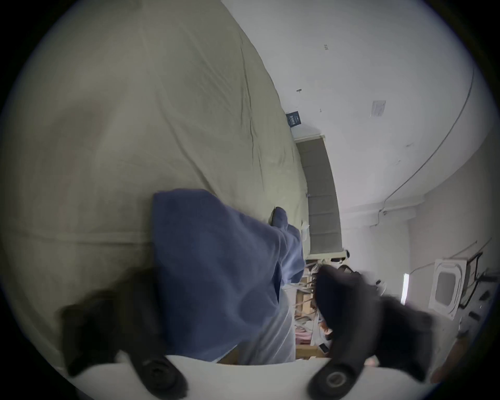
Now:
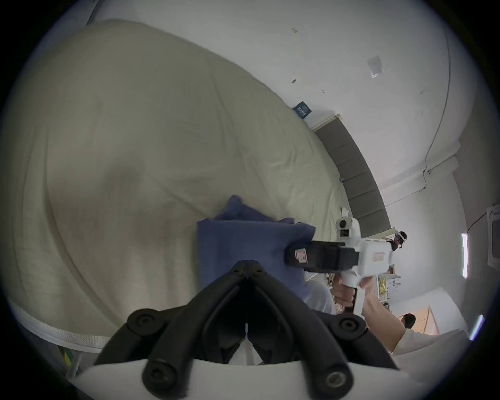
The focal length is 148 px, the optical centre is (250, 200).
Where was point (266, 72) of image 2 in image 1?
[279, 71]
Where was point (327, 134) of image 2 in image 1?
[307, 150]
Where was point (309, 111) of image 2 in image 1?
[299, 123]
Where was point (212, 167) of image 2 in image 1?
[228, 137]
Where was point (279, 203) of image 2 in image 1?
[269, 201]
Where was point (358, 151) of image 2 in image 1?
[331, 175]
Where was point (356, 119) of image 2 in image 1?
[338, 146]
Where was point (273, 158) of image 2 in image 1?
[270, 154]
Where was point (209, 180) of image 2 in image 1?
[223, 150]
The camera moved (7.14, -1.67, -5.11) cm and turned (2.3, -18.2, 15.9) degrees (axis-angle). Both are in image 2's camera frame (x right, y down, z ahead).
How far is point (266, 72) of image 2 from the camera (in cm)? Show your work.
Same point in image 1: (279, 71)
Lens distortion: too large to triangulate
Depth by eye ≈ 80.2 cm
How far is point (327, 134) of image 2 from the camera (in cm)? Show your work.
Same point in image 1: (307, 150)
Lens distortion: too large to triangulate
Depth by eye ≈ 121.6 cm
